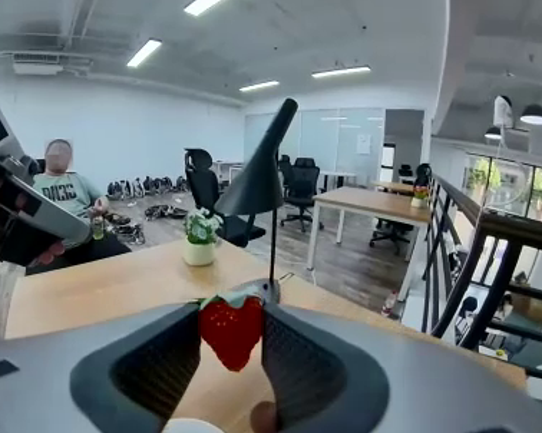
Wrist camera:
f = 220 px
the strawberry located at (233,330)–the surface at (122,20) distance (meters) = 4.88
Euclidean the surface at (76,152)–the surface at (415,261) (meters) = 5.86
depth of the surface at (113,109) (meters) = 3.81
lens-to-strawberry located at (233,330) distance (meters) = 0.10
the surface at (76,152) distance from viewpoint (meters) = 3.39
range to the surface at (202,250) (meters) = 0.70
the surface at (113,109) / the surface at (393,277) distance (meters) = 5.98
